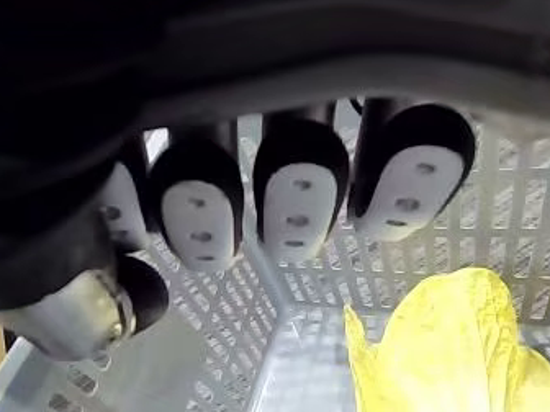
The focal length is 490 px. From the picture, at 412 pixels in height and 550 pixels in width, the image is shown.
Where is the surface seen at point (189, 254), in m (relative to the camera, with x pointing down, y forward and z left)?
(0.010, 0.097, 0.017)

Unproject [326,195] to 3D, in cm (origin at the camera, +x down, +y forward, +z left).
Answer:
(-0.2, 9.1, -0.9)

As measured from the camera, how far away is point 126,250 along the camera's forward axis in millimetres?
92

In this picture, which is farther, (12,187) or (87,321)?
(87,321)

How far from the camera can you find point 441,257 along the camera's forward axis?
0.974 feet

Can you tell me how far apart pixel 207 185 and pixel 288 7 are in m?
0.03

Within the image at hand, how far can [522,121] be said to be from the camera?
73mm

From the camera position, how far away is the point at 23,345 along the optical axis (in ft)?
0.45

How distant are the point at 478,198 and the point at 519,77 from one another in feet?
0.70

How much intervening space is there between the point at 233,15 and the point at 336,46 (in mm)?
13

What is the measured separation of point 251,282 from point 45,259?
0.27 metres

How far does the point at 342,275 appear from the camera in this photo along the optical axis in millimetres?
345

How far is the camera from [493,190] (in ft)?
0.85

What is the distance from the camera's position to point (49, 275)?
0.225ft

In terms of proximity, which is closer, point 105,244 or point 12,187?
point 12,187

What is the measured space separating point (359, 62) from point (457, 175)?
35 millimetres

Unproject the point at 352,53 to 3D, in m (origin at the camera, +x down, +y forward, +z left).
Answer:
(-0.018, 0.064, -0.009)

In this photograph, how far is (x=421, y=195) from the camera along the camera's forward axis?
96 millimetres

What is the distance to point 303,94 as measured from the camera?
0.07m
